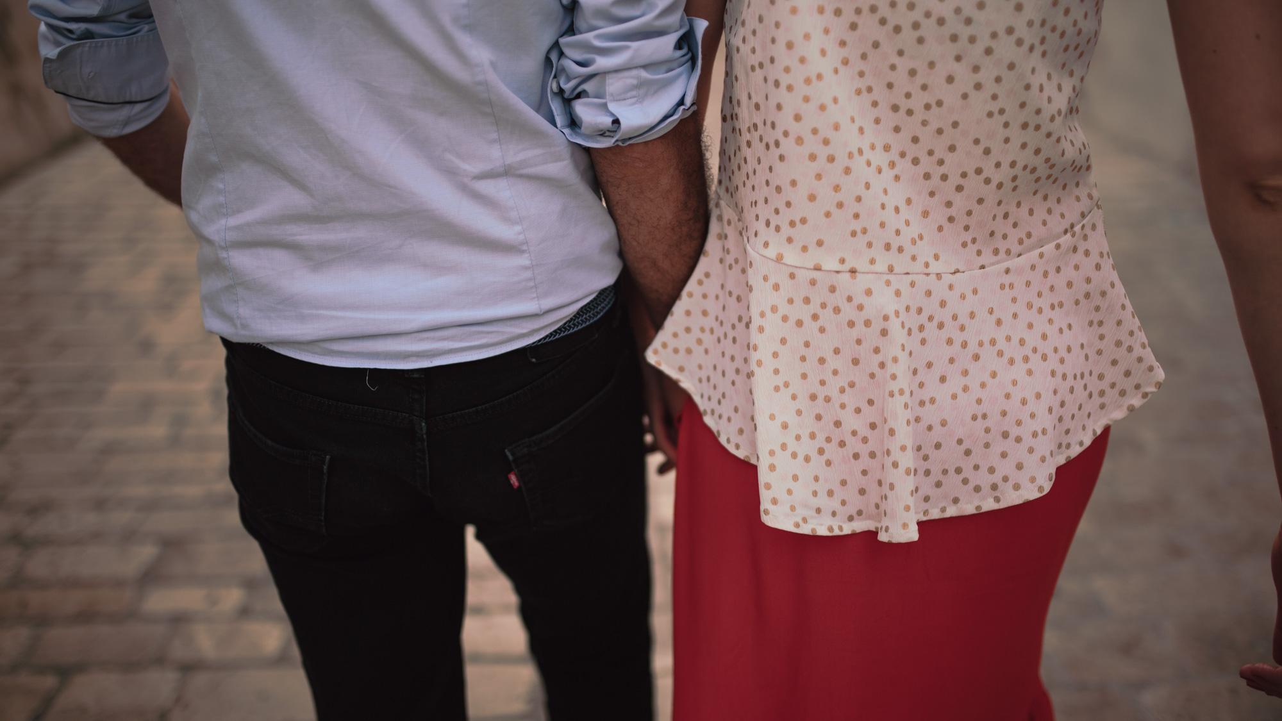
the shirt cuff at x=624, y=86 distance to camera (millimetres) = 1031
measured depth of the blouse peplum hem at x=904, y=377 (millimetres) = 1018
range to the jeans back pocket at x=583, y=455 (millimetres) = 1200
